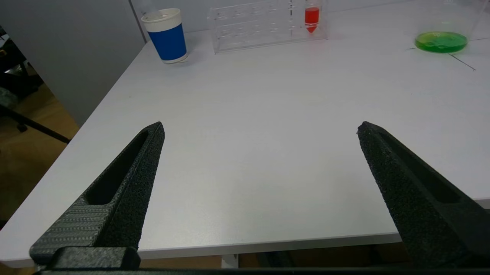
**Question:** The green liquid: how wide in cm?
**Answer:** 3.8

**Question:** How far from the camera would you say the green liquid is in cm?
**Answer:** 40.3

